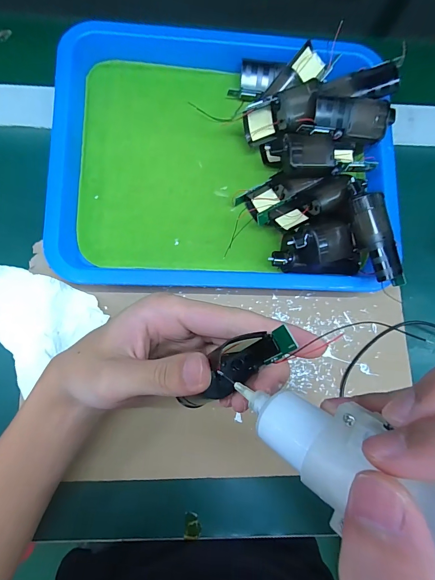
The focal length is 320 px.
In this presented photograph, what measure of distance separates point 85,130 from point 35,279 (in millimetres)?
161

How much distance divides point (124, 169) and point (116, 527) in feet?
1.115

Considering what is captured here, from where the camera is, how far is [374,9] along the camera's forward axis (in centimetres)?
77.4

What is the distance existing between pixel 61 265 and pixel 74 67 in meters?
0.199

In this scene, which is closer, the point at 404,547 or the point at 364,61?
the point at 404,547

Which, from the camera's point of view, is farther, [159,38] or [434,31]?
[434,31]

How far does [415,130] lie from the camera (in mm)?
438

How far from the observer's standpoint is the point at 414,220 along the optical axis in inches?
15.75

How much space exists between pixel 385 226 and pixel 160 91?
0.266m

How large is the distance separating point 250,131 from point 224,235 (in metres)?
0.106

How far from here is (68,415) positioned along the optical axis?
0.207 metres

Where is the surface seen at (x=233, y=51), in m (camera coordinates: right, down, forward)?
(0.015, -0.249, 0.371)

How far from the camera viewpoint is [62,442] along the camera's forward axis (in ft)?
0.680

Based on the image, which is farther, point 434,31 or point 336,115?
point 434,31

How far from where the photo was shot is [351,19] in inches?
31.38

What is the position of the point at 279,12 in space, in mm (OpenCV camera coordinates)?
(136, -622, 813)

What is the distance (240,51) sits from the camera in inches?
14.57

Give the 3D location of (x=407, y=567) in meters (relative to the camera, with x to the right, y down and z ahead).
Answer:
(0.046, 0.067, 0.076)

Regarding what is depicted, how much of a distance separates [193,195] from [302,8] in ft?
2.403

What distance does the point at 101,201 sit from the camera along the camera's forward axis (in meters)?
0.324

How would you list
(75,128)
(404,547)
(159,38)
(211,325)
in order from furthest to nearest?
(159,38) → (75,128) → (211,325) → (404,547)

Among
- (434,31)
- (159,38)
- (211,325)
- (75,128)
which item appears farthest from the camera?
(434,31)

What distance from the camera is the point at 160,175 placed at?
340 millimetres
